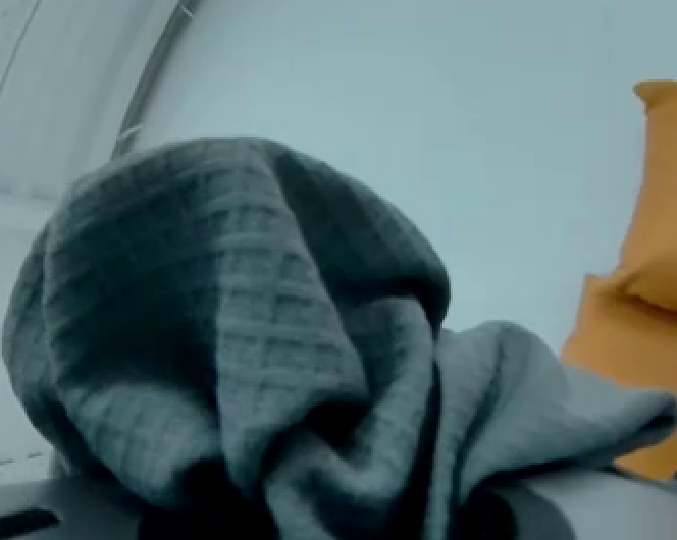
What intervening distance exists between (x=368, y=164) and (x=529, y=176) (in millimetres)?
355

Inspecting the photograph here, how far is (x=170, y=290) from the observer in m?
0.074

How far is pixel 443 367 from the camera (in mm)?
81

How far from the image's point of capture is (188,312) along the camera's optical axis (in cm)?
7.6

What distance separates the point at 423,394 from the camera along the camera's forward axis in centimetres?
7.5

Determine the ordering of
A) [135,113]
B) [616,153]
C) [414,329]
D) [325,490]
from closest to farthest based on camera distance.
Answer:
[325,490], [414,329], [616,153], [135,113]

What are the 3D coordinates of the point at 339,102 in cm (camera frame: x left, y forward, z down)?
(0.1, 76.3, -44.5)

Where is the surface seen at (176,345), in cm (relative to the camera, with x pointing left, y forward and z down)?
(4.4, 7.7, 2.0)

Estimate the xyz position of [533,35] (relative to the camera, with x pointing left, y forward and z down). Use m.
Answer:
(-0.417, 0.504, -0.520)

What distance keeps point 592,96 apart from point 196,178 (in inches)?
28.03

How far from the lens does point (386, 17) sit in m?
0.713

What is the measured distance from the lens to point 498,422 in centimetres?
7.3

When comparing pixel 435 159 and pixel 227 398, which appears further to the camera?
pixel 435 159

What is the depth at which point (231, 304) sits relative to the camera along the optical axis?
0.068m

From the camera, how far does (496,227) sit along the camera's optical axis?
53.4 centimetres

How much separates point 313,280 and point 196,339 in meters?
0.036

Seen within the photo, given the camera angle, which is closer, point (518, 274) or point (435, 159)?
point (518, 274)

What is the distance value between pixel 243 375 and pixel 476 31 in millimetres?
847

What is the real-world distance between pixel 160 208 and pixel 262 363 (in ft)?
0.146

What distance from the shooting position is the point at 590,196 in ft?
1.445

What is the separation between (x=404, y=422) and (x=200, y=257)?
0.211 ft

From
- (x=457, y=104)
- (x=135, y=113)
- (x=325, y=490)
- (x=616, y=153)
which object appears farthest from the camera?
(x=135, y=113)

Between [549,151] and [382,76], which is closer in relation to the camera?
[549,151]
